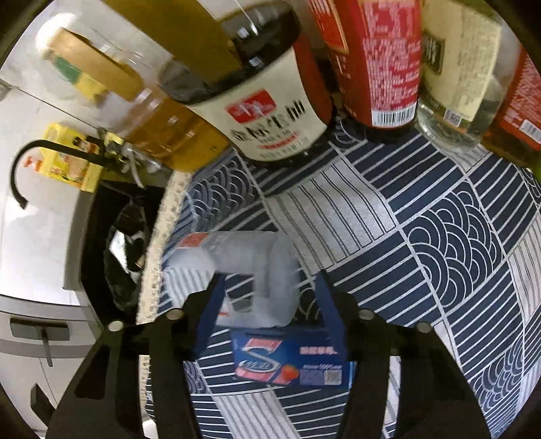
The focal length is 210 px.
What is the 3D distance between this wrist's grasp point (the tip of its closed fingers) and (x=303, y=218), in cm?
5.4

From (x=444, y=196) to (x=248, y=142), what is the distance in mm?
148

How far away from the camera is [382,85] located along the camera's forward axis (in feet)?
0.265

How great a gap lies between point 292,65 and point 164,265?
223 millimetres

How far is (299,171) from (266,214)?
44 millimetres

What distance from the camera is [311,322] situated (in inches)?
5.33

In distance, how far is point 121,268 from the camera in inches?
17.09

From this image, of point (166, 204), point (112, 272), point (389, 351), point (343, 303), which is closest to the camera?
point (389, 351)

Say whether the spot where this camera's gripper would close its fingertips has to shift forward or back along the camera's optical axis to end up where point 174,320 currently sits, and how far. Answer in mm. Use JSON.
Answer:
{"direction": "back", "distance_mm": 57}

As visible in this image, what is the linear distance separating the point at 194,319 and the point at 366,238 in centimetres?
11.6

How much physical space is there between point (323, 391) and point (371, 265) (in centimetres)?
10.4

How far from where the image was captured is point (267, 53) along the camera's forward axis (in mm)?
75

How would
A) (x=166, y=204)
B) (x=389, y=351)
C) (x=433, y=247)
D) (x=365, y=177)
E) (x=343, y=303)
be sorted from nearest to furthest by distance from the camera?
(x=389, y=351) → (x=343, y=303) → (x=433, y=247) → (x=365, y=177) → (x=166, y=204)

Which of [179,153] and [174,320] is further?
[179,153]

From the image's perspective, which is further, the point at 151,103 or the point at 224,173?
the point at 224,173

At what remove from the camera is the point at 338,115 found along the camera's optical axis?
0.159 metres

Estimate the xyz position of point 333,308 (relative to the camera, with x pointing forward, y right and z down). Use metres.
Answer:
(0.083, 0.029, 0.037)

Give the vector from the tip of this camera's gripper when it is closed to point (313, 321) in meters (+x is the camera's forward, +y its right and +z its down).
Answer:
(0.006, 0.031, 0.033)

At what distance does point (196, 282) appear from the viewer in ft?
0.615

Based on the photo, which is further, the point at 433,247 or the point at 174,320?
the point at 433,247

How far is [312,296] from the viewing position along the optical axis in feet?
0.459

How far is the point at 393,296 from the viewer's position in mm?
114

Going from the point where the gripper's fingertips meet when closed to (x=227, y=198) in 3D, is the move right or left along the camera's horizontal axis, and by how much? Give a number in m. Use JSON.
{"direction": "left", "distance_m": 0.039}

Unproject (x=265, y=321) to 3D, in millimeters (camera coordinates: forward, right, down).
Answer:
(131, -1, 66)

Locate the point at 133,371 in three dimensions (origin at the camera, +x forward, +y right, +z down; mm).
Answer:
(48, -48, 53)

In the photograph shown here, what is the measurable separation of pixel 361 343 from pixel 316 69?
14.3cm

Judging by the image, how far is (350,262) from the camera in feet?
0.437
